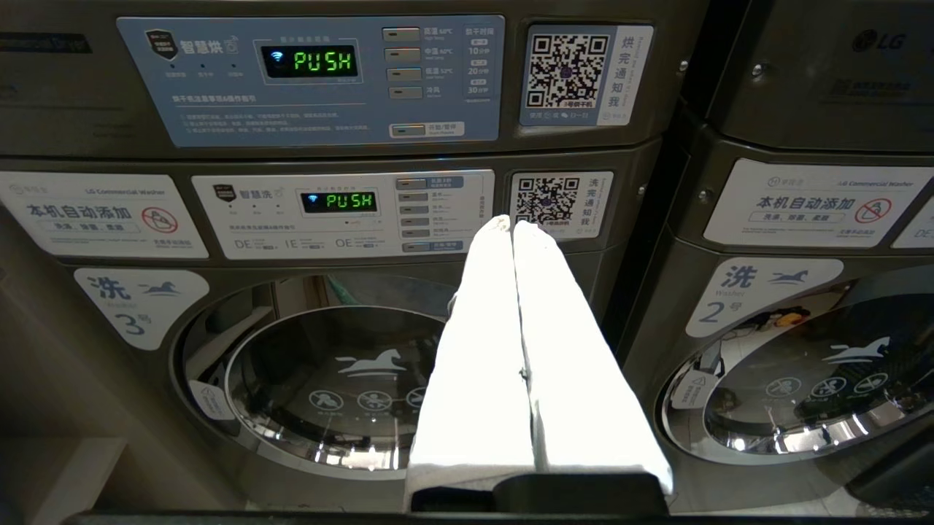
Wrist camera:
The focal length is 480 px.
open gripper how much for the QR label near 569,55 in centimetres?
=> 6.4
